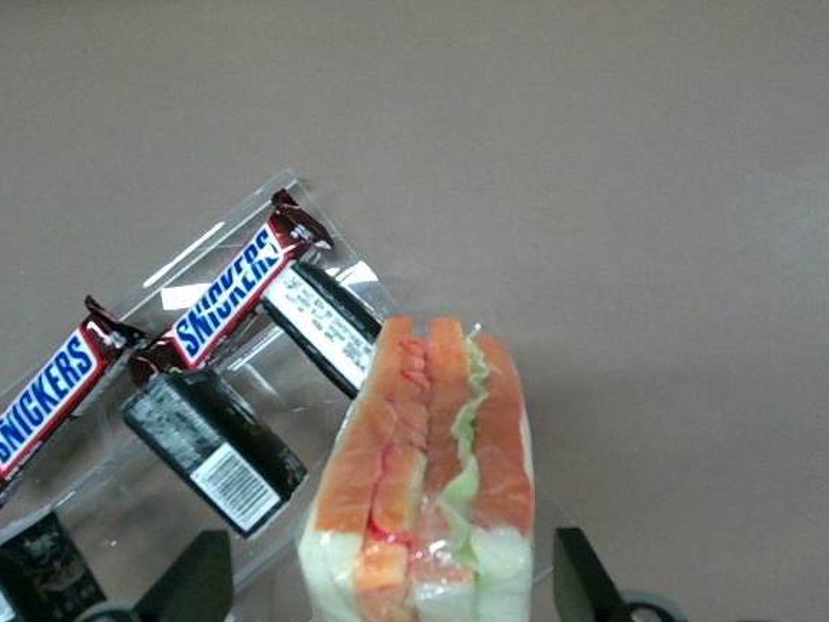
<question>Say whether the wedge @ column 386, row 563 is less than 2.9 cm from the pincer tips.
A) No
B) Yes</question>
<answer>A)</answer>
